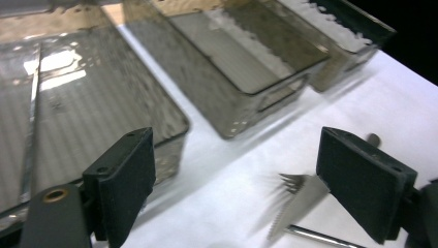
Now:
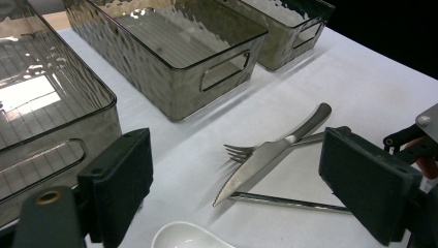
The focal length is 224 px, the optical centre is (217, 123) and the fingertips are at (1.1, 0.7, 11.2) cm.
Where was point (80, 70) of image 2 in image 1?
[143, 79]
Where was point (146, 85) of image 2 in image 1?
[201, 98]
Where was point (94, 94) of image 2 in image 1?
[158, 107]
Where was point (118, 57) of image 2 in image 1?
[174, 65]
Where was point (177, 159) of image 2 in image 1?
[228, 180]
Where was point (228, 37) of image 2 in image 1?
[283, 54]
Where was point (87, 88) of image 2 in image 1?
[148, 98]
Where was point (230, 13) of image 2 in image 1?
[290, 31]
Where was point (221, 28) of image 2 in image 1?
[278, 43]
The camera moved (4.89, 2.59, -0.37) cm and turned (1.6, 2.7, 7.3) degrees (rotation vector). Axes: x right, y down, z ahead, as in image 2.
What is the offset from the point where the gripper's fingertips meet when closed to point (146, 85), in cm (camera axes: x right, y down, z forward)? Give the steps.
Match in image 1: (201, 98)
Lens distortion: small
Without the rotation = (201, 98) rotated by (-1.6, -2.7, -7.3) degrees = (188, 107)
Parallax in x = 188 - 146 = 42 px
Pixels from centre = 188 - 217 = -29 px
Depth = (focal length * move right - pixels from centre * move ahead) / parallax = (224 * 4.89 - (-29) * (-0.37)) / 42 = (1095.36 - 10.73) / 42 = 1084.63 / 42 = 25.8 cm
Right of the camera ≈ -8.3 cm
Down from the camera ≈ -4.5 cm
Offset = (right, down, depth) - fingertips = (-8.3, -4.5, 25.8) - (1.1, 0.7, 11.2) = (-9.4, -5.2, 14.6) cm
Between the fingers? no
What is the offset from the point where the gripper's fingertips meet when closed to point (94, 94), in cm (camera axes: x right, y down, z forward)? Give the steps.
Match in image 1: (158, 107)
Lens distortion: small
Without the rotation = (158, 107) rotated by (-1.6, -2.7, -7.3) degrees = (145, 121)
Parallax in x = 145 - 94 = 51 px
Pixels from centre = 145 - 217 = -72 px
Depth = (focal length * move right - pixels from centre * move ahead) / parallax = (224 * 4.89 - (-72) * (-0.37)) / 51 = (1095.36 - 26.64) / 51 = 1068.72 / 51 = 21.0 cm
Right of the camera ≈ -11.7 cm
Down from the camera ≈ -2.8 cm
Offset = (right, down, depth) - fingertips = (-11.7, -2.8, 21.0) - (1.1, 0.7, 11.2) = (-12.8, -3.5, 9.8) cm
Between the fingers? no
